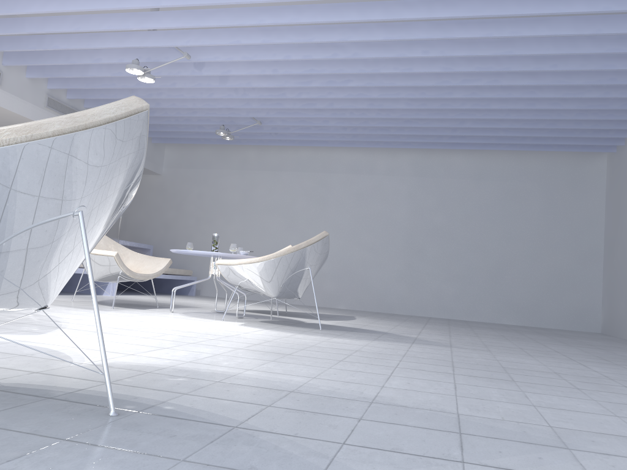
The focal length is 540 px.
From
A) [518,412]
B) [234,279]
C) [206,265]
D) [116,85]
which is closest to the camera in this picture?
[518,412]

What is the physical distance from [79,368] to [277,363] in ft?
2.57

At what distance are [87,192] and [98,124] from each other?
0.59 feet

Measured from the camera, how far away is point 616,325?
688 centimetres

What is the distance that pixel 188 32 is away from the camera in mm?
5067

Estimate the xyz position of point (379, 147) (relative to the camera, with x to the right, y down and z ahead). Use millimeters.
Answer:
(1038, -1376, 8562)

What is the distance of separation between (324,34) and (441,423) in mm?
4005

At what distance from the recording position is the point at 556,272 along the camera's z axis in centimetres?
776

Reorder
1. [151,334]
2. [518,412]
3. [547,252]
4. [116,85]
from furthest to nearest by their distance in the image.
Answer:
[547,252] → [116,85] → [151,334] → [518,412]

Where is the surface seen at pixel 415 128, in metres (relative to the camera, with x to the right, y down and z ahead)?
(1.37, -1.44, 7.30)

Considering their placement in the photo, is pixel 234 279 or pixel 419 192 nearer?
pixel 234 279

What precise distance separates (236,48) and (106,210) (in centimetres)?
427

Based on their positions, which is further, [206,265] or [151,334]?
[206,265]

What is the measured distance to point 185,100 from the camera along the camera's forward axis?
698cm

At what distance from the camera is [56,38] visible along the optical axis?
5.42 meters

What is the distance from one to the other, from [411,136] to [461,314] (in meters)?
2.71

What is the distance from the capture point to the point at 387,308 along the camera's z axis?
27.1ft

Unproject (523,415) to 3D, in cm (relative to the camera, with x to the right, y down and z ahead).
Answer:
(63, 54, 163)

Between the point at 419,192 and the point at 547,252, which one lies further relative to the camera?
the point at 419,192

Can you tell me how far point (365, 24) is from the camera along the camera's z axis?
4.67 m

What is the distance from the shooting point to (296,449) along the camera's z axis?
1.11 meters

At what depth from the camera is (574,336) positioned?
618 centimetres

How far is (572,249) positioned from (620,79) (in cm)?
321
